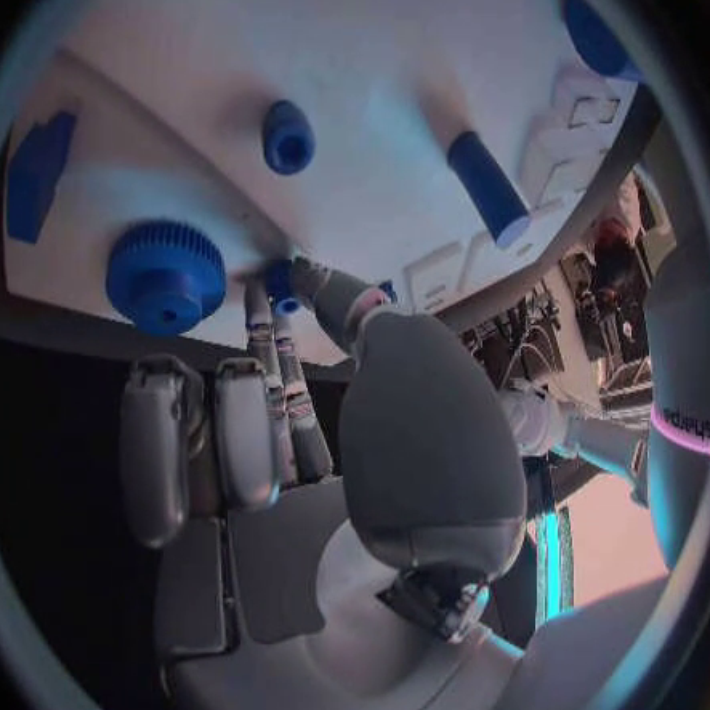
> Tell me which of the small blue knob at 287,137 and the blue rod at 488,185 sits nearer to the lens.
Should be the small blue knob.
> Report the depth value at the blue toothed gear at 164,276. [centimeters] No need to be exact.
Around 7 cm.
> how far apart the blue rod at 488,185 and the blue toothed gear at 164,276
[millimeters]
Somewhere around 130 mm.
